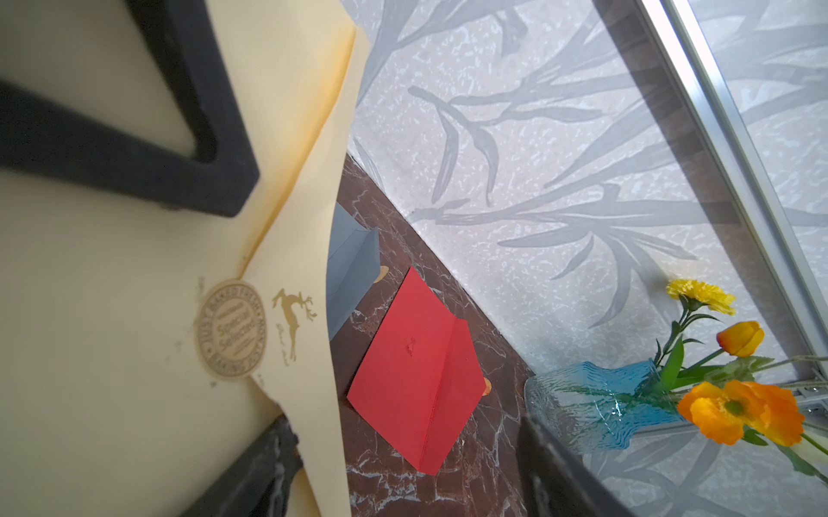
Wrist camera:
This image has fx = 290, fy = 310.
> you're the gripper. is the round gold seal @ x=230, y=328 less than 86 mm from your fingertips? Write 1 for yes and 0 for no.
1
